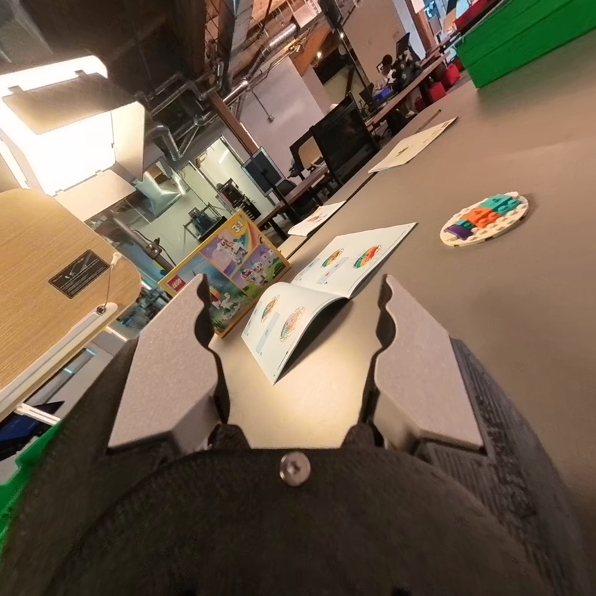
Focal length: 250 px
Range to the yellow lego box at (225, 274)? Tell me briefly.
About 445 mm.

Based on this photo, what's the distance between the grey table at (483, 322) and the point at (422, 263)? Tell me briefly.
About 94 mm, straight-line.

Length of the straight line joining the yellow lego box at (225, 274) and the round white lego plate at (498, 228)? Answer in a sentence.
It's about 379 mm.

